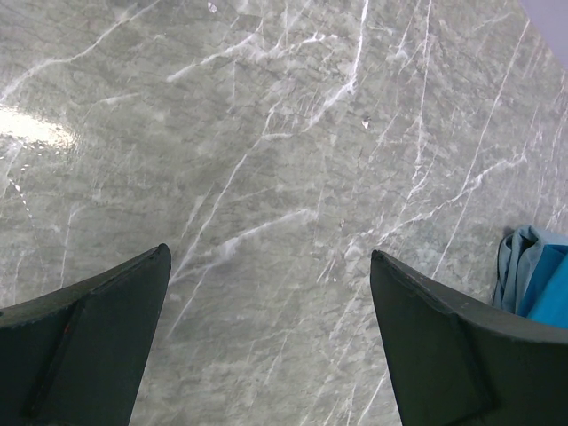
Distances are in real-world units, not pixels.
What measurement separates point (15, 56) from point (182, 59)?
97 mm

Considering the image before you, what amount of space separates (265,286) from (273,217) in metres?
0.059

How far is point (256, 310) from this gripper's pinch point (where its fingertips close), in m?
0.161

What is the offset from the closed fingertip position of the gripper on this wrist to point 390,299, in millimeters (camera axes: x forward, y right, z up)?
(-27, 44, -12)

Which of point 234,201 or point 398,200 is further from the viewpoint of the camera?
point 398,200

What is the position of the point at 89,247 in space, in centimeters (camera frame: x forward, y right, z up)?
(22.2, -12.5, -2.1)

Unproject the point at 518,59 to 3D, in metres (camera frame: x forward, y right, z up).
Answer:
(0.515, 0.354, 0.233)

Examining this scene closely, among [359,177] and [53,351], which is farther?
[359,177]

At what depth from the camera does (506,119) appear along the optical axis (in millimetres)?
509

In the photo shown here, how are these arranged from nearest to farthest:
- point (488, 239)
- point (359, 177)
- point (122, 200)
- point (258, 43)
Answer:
1. point (122, 200)
2. point (258, 43)
3. point (359, 177)
4. point (488, 239)

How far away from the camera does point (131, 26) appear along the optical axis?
225 mm

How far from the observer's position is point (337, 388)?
358mm

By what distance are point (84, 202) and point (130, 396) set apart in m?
0.146

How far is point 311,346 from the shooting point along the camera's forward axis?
0.334 metres

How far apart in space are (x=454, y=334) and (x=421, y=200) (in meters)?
0.358

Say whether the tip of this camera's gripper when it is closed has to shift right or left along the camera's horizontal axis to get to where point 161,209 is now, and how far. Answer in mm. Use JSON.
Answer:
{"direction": "left", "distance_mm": 80}

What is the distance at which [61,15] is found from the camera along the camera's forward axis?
20.4cm

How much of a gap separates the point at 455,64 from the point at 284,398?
1.412 feet

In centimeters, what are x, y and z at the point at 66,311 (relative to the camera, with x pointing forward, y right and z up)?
(8.1, -5.1, -2.3)

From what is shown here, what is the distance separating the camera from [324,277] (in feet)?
1.102

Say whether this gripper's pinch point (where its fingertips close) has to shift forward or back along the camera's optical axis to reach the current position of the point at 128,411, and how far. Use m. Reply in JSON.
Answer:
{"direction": "back", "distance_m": 0.040}

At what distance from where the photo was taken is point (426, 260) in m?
0.427

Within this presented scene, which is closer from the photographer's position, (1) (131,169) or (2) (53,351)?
(2) (53,351)

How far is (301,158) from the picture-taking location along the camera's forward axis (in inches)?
12.17

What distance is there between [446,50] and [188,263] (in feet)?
1.280

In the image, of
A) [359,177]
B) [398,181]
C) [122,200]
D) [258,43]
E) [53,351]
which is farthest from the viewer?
[398,181]

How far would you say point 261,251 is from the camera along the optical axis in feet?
0.966
